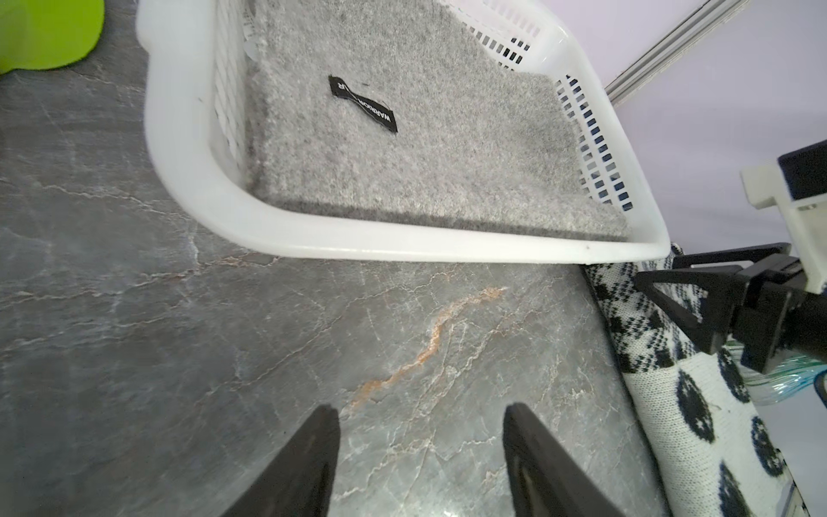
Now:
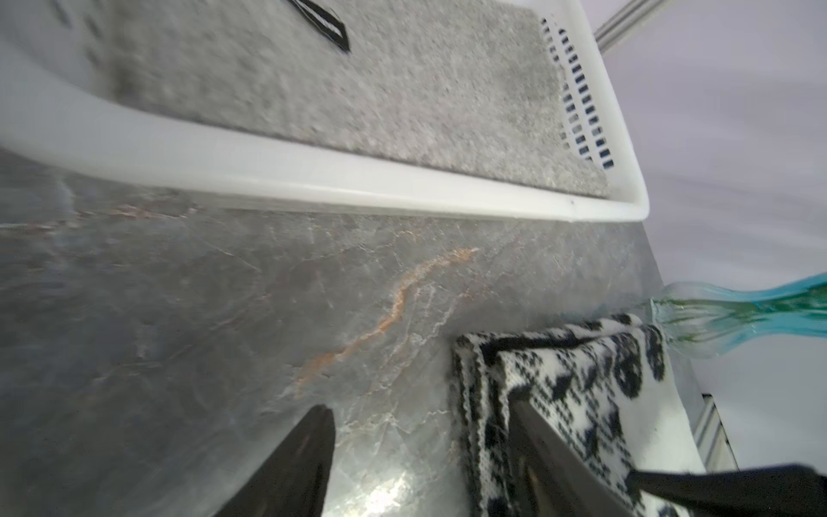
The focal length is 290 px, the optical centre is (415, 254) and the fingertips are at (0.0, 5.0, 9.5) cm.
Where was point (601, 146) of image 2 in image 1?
[619, 189]
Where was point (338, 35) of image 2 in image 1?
[388, 120]
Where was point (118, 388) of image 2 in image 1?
[222, 401]
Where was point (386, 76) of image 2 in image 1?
[424, 146]
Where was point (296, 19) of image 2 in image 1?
[360, 116]
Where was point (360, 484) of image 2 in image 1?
[403, 504]
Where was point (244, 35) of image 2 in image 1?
[328, 136]
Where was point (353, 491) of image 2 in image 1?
[398, 509]
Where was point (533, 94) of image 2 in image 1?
[551, 147]
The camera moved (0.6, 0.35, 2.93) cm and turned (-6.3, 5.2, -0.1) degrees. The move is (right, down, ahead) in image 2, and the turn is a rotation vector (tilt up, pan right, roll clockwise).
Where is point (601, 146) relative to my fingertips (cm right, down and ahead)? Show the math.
Same point in image 1: (619, 189)
Lens distortion: small, but non-square pixels can throw off triangulation
Estimated depth ≈ 25.0 cm
Right of the camera ≈ 16.0 cm
Down from the camera ≈ -8.8 cm
From the fingertips = (right, down, depth) − fingertips = (16.0, -8.8, 25.0) − (0.0, 5.0, 9.5) = (16.0, -13.8, 15.5) cm
Is that point where the fingertips would close? no
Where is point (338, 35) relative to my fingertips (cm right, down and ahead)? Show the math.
Same point in image 1: (388, 120)
Lens distortion: small
Without the rotation = (388, 120) rotated by (6.3, -5.2, 0.1) degrees = (359, 77)
Disparity in y = 77 − 35 = 42 px
Pixels from centre = 77 − 254 = -177 px
Depth = (focal length × move down − pixels from centre × move ahead) ÷ disparity = (290 × 0.35 − (-177) × 2.93) ÷ 42 = (101.5 − (-518.61)) ÷ 42 = 620.11 ÷ 42 = 14.8 cm
Right of the camera ≈ -4.0 cm
Down from the camera ≈ -10.5 cm
From the fingertips = (right, down, depth) − fingertips = (-4.0, -10.5, 14.8) − (0.0, 5.0, 9.5) = (-4.0, -15.5, 5.3) cm
Is that point where the fingertips would close? no
